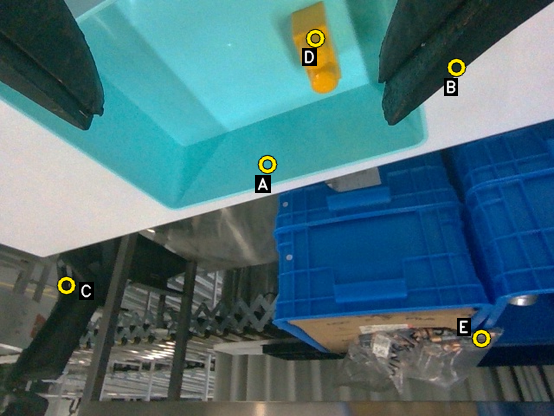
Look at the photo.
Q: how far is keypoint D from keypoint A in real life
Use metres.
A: About 0.158 m apart.
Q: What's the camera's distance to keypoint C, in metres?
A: Depth: 1.421 m.
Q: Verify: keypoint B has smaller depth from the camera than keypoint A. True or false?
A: true
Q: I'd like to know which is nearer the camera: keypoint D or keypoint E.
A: The nearer one is keypoint D.
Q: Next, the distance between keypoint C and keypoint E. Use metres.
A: Just about 1.451 m.
